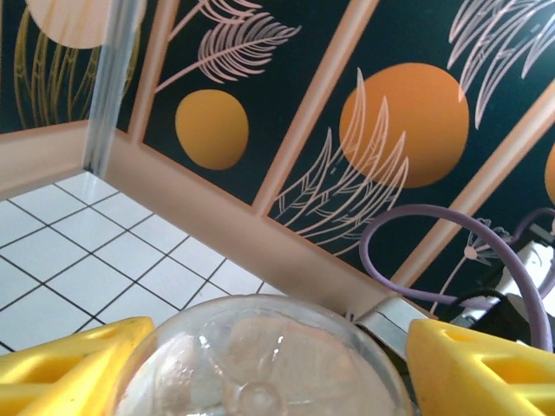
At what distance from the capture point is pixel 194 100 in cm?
73.9

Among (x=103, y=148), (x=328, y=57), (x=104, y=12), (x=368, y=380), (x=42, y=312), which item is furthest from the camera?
(x=103, y=148)

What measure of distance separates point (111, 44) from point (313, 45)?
428mm

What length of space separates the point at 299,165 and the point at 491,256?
421 mm

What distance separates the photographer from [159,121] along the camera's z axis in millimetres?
784

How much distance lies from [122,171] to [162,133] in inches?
6.51

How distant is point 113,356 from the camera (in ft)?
0.235

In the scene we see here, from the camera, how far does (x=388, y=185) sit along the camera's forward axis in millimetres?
680

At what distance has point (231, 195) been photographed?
2.620 ft

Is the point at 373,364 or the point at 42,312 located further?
the point at 42,312

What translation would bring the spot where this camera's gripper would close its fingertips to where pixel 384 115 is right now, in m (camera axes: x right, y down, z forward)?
(0.200, -0.209, 0.539)

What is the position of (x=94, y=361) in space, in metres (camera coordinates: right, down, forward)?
(-0.036, 0.030, 0.067)

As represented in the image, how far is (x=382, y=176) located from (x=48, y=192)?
68.4 cm

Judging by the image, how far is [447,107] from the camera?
597 millimetres

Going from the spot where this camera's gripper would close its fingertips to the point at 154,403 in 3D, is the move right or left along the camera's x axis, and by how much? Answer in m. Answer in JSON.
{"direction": "left", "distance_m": 0.027}

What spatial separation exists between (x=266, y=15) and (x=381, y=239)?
1.630 feet

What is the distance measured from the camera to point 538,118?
1.846 feet

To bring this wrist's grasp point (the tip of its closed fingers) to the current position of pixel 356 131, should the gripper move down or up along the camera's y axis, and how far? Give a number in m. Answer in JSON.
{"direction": "up", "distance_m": 0.186}

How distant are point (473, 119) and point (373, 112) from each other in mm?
171

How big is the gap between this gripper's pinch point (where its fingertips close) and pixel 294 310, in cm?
0.9

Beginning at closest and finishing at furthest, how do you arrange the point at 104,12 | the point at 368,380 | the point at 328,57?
the point at 368,380
the point at 328,57
the point at 104,12

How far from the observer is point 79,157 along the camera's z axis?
2.729 ft

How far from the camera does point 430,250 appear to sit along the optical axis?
700mm

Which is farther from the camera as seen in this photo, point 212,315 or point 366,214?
point 366,214

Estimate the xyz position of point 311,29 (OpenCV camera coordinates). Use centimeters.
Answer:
(6.5, -32.7, 61.5)

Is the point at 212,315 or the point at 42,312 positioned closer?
the point at 212,315

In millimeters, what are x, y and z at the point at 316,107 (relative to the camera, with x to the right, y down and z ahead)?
(78, -198, 666)
